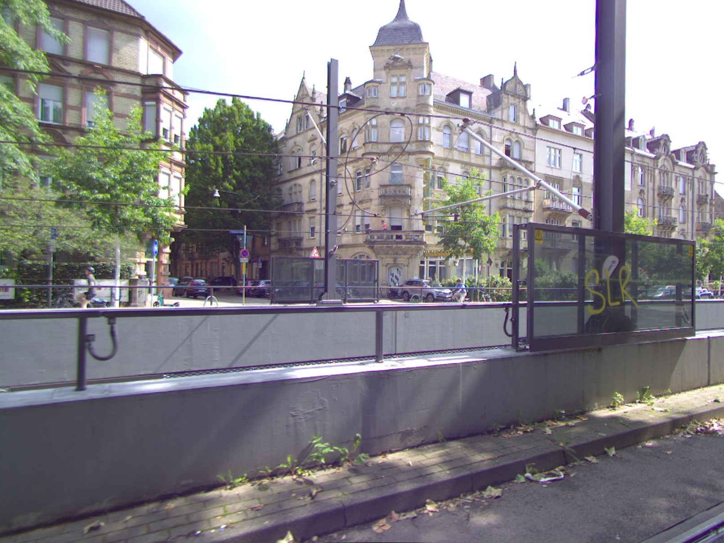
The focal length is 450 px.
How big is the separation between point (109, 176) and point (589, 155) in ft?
59.1

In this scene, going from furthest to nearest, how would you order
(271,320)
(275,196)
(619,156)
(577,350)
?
(275,196) → (271,320) → (619,156) → (577,350)

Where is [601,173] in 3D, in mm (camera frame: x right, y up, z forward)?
(2734, 1080, 4984)

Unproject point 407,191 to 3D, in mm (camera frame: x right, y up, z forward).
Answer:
(3624, 6127, 35565)

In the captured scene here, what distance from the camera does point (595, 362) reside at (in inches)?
182

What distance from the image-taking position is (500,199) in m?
39.9

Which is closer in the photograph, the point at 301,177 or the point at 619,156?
the point at 619,156

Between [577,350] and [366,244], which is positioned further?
[366,244]

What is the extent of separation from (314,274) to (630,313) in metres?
8.23

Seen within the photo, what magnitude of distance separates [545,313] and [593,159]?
1169 cm

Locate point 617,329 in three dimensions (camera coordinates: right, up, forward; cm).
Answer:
(284, -61, 482)

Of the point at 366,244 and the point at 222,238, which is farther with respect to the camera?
the point at 222,238

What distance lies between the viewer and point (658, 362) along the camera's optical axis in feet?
17.1

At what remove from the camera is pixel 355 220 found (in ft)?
126

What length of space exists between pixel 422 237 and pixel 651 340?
103 feet

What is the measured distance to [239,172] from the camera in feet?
135

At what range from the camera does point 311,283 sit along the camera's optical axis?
11.7 meters

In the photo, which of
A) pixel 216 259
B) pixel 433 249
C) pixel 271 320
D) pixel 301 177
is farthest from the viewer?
pixel 216 259

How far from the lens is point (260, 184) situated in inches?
1688

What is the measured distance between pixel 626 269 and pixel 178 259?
2957 inches

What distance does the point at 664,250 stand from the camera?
4569 centimetres

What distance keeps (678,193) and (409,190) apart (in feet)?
137

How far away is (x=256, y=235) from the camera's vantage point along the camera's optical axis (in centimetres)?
5244
